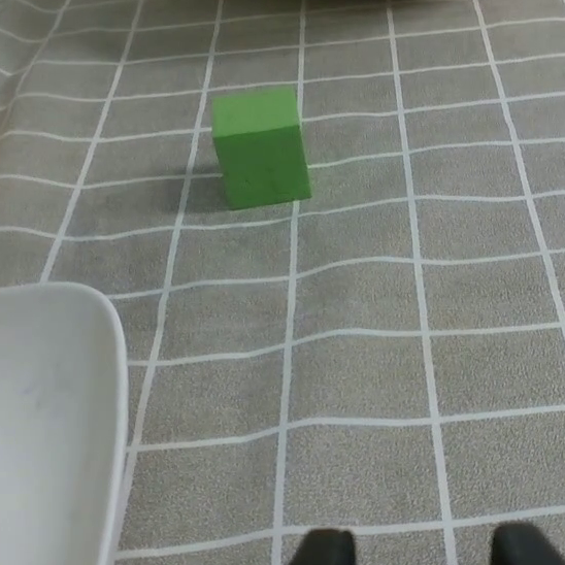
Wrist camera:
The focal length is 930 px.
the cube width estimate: 4 centimetres
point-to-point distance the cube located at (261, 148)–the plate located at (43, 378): 13 centimetres
